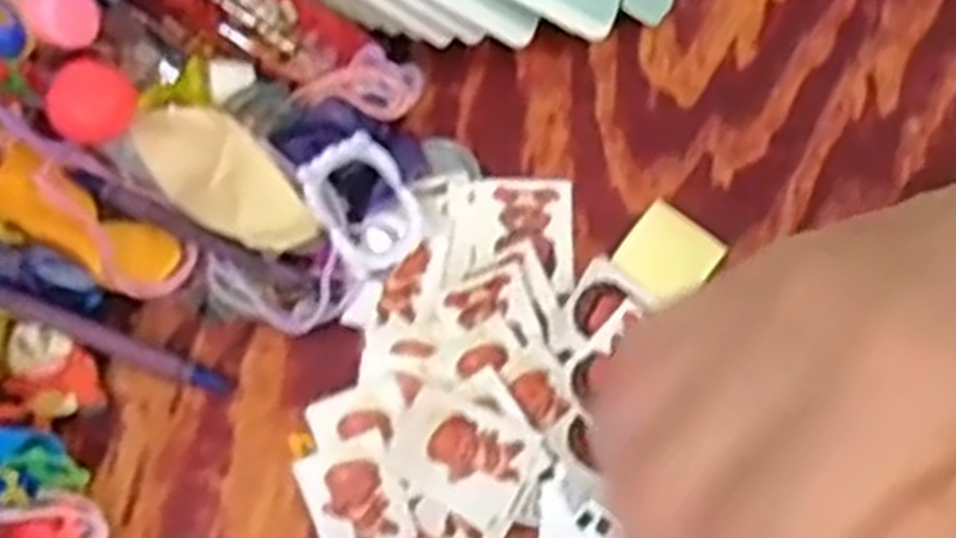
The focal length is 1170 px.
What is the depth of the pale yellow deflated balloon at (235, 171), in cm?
37.9
